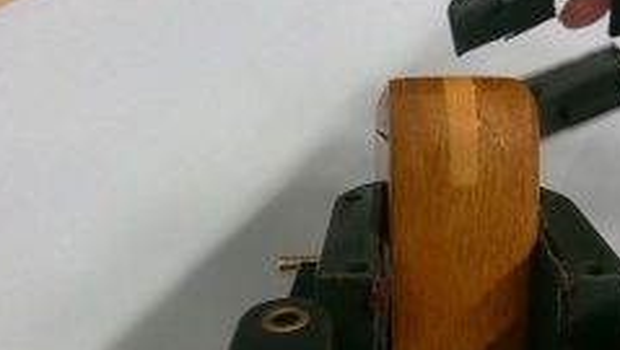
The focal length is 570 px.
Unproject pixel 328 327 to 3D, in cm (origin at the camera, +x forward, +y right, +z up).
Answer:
(7.2, 0.2, -2.0)

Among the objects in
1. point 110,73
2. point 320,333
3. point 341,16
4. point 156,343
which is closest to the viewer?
point 320,333

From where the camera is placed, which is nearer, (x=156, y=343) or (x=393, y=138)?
(x=393, y=138)

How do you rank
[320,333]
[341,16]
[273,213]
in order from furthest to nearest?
[341,16] → [273,213] → [320,333]

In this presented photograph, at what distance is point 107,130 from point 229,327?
127 mm

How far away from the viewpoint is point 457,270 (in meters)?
0.082

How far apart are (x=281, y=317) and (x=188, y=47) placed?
30.1 cm

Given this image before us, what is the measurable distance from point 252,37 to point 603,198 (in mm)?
237

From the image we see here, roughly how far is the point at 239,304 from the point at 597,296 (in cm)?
21.3

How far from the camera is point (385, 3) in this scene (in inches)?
15.62

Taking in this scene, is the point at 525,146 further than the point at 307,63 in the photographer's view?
No

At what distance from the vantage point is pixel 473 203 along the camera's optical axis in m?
0.082

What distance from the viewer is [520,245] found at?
0.081m

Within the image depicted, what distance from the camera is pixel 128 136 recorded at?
315mm

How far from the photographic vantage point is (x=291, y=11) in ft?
1.254

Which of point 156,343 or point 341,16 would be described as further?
point 341,16

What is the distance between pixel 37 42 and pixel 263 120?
13.3cm

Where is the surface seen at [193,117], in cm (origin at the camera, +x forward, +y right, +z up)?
(32.6, -6.2, 3.1)

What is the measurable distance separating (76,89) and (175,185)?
82 millimetres

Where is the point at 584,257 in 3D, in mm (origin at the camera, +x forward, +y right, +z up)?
(76, 40, -12)

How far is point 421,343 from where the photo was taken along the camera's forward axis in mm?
83

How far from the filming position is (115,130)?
0.316 metres

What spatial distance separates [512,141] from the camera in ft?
0.267
